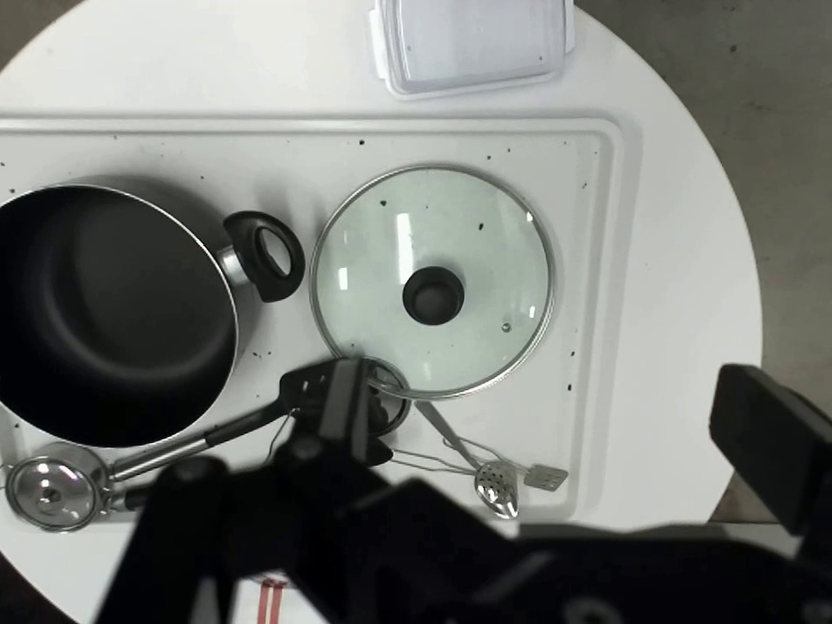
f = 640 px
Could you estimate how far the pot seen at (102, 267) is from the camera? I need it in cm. 64.2 centimetres
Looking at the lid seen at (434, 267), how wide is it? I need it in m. 0.244 metres
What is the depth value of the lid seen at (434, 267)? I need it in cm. 61.8 centimetres
